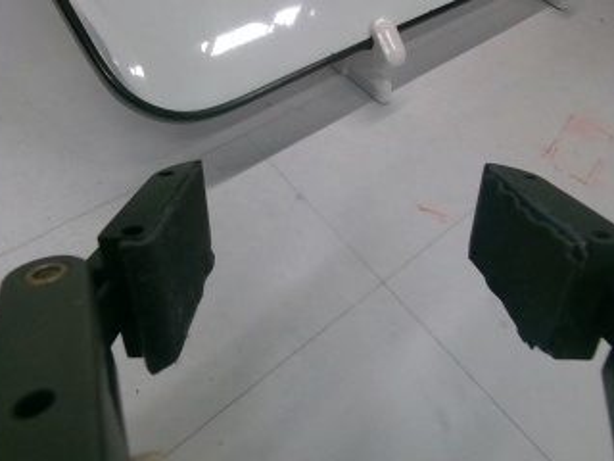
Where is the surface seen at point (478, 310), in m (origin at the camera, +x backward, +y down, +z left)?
(-0.159, 0.031, -0.066)

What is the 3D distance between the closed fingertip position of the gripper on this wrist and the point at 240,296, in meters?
0.062

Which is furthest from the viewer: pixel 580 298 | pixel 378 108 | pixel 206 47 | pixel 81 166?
pixel 378 108

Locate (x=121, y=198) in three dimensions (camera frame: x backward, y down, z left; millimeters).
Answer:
(-171, -13, 75)

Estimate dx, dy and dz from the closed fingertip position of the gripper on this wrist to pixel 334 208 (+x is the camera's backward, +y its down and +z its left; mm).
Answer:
(-70, -5, -5)

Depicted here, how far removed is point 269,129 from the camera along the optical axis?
19.8cm

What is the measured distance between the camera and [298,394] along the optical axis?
137mm

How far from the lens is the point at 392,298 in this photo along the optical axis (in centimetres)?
15.8

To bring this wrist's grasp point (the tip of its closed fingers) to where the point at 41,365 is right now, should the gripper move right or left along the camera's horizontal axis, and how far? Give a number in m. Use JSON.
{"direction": "left", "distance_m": 0.043}

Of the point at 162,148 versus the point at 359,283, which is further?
the point at 162,148

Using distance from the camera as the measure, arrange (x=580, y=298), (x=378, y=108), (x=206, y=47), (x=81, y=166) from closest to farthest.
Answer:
(x=580, y=298)
(x=206, y=47)
(x=81, y=166)
(x=378, y=108)

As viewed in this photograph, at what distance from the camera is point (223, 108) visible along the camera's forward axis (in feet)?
0.525

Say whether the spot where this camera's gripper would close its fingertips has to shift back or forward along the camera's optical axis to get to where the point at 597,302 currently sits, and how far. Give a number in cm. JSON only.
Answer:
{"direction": "back", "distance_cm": 3.0}

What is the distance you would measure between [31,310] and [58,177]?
0.422ft

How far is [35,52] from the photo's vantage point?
21.1 centimetres

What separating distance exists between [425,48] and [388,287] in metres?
0.156

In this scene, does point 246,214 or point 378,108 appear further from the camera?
point 378,108

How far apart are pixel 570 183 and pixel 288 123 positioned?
0.139 m

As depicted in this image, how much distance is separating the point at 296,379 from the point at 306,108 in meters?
0.130

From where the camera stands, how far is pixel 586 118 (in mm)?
224

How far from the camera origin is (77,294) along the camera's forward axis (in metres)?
0.069

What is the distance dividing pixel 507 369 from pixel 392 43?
0.144 m

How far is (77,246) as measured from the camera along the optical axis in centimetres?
15.8

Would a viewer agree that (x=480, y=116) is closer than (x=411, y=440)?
No

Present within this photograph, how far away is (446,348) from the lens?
5.89 inches

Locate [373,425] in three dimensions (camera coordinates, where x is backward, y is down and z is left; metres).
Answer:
(-0.134, 0.063, -0.021)

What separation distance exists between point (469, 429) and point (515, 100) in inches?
6.90
